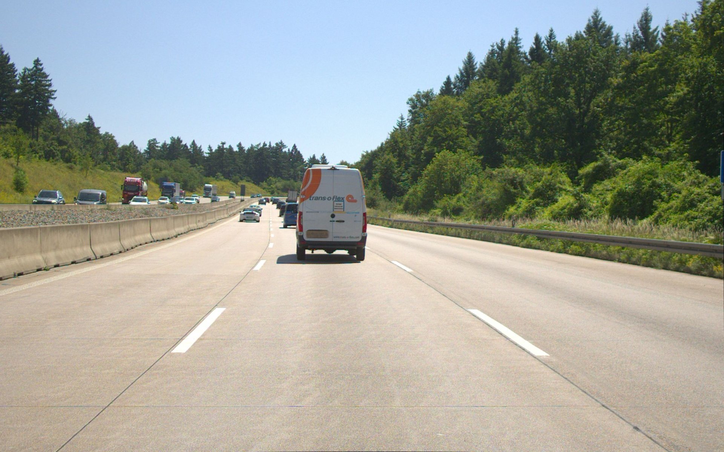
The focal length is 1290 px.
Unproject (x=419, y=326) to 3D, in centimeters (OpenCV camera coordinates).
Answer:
(78, 135, 1669)

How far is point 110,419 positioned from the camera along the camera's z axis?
9278mm

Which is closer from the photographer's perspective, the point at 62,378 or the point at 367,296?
the point at 62,378

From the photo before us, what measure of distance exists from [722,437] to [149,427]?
394 centimetres

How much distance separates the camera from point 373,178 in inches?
1364

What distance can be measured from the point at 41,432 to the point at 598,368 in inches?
230

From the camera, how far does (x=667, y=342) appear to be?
14960 mm

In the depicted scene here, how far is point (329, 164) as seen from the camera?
3834 cm

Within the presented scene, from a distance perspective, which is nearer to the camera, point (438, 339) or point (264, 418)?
point (264, 418)

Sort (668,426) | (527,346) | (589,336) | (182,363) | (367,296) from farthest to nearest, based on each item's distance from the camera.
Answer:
(367,296) > (589,336) > (527,346) > (182,363) > (668,426)

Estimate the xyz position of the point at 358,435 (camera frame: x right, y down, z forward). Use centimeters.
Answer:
(0, 143, 870)

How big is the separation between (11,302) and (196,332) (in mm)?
5596

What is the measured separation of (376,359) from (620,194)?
52590mm

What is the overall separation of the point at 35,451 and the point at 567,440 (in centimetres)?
343

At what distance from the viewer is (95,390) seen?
10717 mm

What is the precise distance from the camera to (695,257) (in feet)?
108

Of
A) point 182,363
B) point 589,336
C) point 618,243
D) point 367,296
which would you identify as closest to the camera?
point 182,363

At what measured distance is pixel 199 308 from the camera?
63.5ft

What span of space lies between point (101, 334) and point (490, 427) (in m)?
7.39

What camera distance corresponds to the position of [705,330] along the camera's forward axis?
16.5 m

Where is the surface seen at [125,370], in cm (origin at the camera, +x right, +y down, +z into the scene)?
(-218, 138, 1202)

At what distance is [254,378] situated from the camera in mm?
11532

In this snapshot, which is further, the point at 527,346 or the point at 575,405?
the point at 527,346
